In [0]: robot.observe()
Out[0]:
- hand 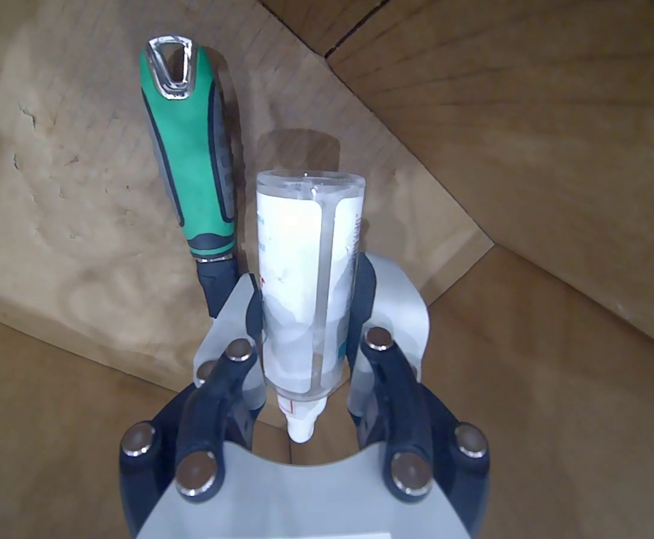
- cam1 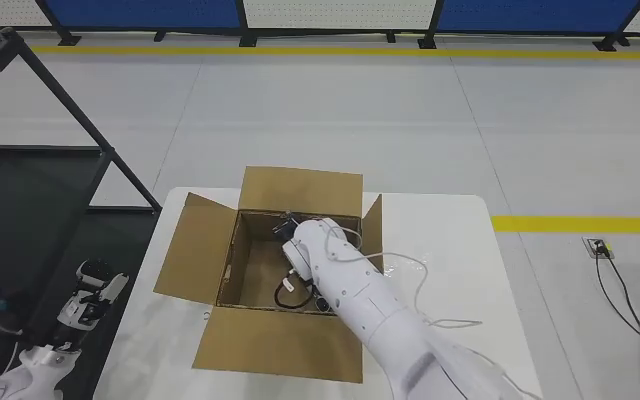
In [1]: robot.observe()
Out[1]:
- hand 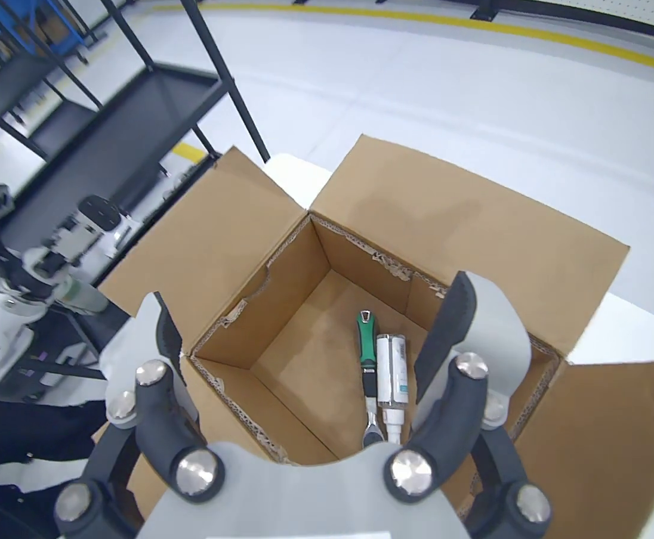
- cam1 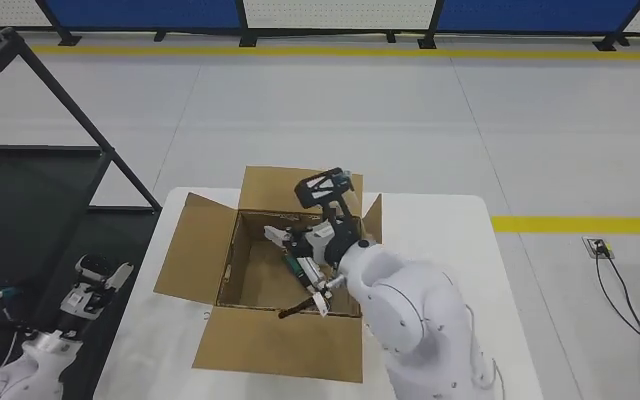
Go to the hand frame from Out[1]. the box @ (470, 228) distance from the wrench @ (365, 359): 220 millimetres
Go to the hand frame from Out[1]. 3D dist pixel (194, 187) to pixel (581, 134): 1637 millimetres
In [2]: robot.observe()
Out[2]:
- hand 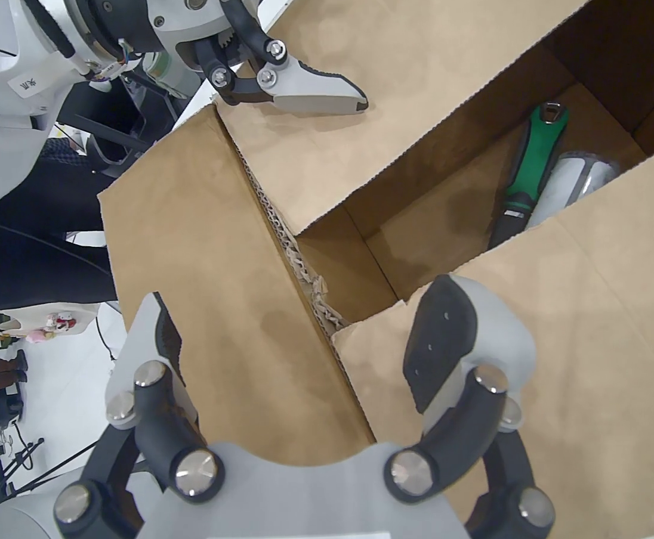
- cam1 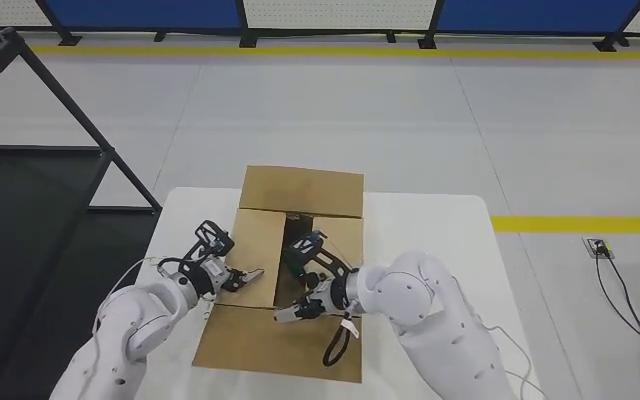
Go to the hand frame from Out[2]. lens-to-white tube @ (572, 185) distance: 190 millimetres
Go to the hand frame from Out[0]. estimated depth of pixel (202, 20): 103 millimetres
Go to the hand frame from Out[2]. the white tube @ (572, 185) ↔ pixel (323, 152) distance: 172 millimetres
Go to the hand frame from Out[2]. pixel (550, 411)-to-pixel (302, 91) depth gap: 39 millimetres
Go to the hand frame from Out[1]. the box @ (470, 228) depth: 291 millimetres
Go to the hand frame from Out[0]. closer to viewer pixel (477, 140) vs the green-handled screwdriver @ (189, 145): pixel (477, 140)
